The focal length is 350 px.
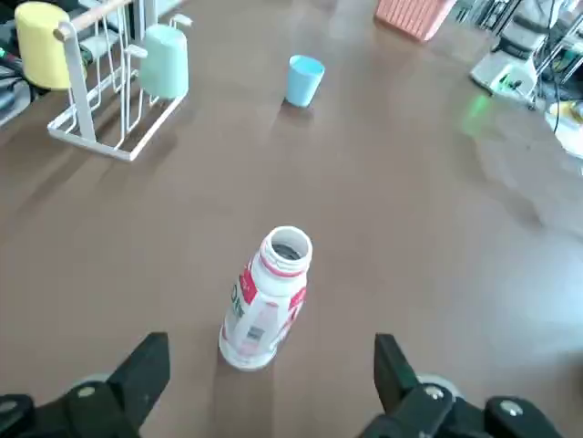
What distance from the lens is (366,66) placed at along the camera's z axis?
1.034m

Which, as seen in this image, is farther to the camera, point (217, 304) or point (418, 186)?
point (418, 186)

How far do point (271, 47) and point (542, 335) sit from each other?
876mm

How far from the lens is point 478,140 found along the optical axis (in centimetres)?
91.5

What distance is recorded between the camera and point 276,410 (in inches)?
14.79

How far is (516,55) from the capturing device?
43.15 inches

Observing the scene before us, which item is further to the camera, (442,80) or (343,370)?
(442,80)

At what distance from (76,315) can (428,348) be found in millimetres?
435

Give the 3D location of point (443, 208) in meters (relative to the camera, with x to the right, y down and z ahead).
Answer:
(0.291, -0.030, 0.684)

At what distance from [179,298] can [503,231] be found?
61.4 centimetres

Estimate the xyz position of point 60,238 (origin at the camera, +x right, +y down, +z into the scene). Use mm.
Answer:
(-288, 18, 435)

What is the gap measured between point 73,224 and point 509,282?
67.7 cm

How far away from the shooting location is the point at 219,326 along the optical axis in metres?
0.418

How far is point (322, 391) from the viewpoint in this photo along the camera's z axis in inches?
15.78

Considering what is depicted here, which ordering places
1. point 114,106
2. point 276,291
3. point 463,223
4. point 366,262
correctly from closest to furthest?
point 276,291 < point 366,262 < point 114,106 < point 463,223

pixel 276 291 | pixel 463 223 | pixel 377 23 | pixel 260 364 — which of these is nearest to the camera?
pixel 276 291

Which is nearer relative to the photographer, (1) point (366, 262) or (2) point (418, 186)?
(1) point (366, 262)

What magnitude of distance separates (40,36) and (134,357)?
19.38 inches

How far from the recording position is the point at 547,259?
667 millimetres

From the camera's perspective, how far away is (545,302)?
59.0 cm

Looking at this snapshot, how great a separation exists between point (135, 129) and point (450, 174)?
63.7 centimetres

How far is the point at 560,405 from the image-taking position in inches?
18.54

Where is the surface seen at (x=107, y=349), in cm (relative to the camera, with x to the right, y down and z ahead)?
(-19.5, 13.2, 36.9)
